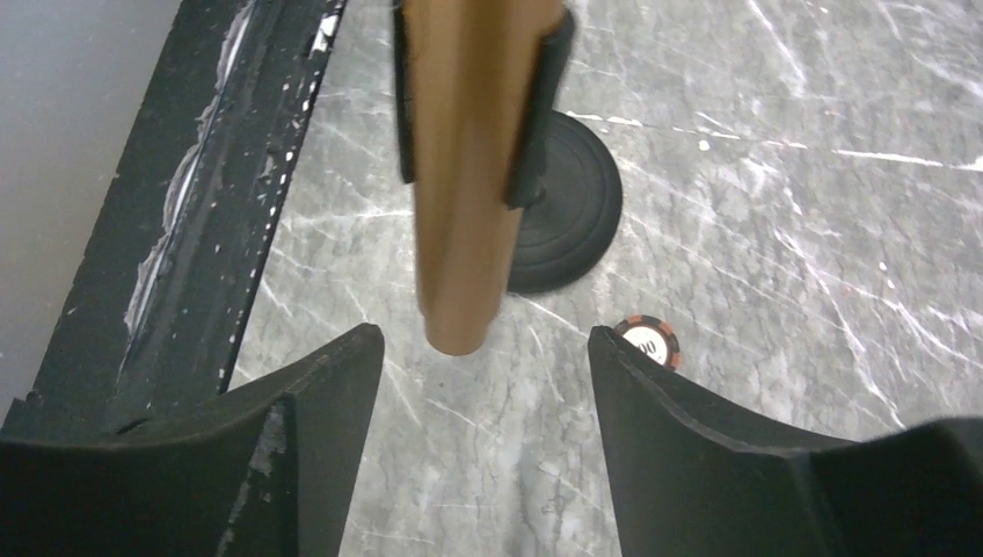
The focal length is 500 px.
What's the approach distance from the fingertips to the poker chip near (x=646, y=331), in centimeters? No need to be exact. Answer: About 8 cm along the axis.
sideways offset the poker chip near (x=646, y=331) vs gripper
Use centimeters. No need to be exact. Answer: 9 cm right or so.
